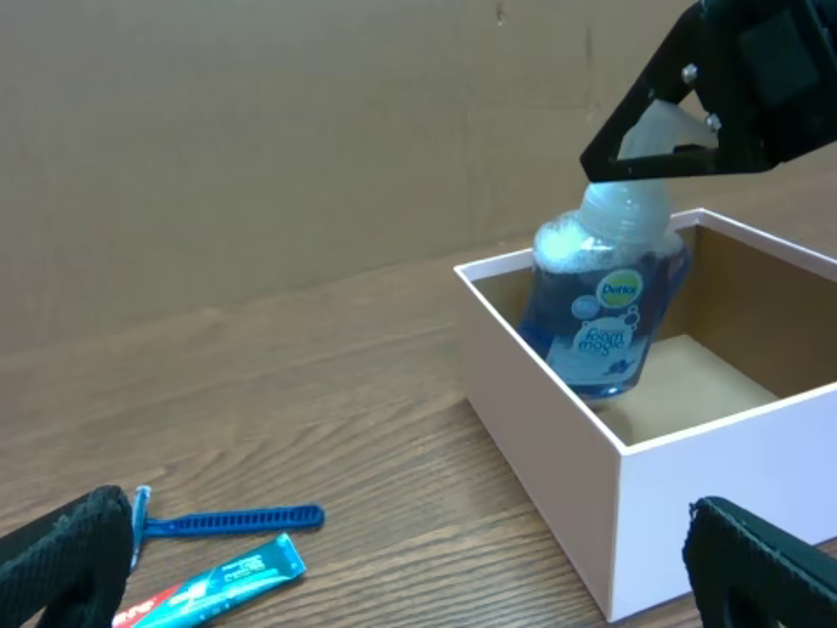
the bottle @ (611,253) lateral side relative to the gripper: right
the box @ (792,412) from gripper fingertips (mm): 181
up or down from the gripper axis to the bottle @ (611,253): down
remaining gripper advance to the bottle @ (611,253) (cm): 19.8
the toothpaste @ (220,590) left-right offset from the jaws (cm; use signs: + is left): 9.5
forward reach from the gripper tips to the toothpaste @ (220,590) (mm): 119
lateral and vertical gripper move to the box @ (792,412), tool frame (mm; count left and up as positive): (-141, -52)
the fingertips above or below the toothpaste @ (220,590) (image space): above
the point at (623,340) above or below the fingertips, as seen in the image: above
